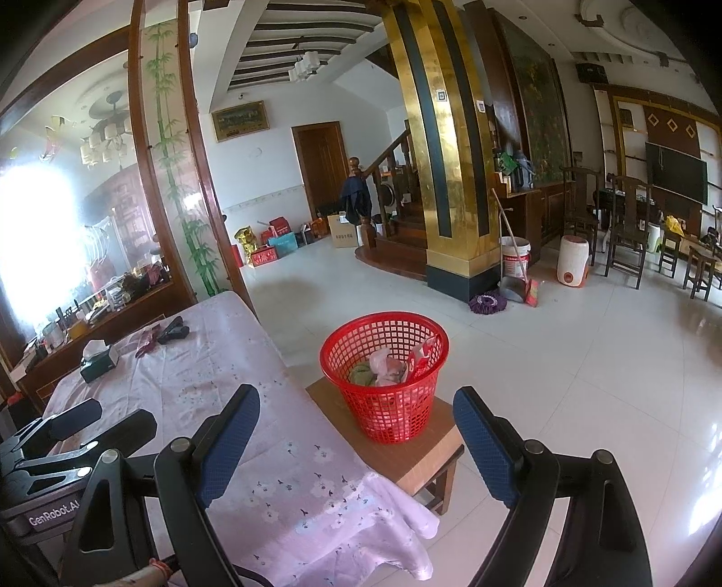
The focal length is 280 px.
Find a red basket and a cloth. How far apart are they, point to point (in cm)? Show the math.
Red basket: at (392, 414), depth ≈ 41.5 cm
Cloth: at (354, 190), depth ≈ 286.9 cm
Gap across the image ≈ 150.3 cm
Depth gap = 286.9 − 41.5 = 245.4 cm
Distance = √(gap across the image² + depth gap²) = √(150.3² + 245.4²) = 287.8 cm
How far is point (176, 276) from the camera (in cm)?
101.0
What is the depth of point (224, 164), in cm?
371.7
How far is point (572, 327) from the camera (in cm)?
148.1
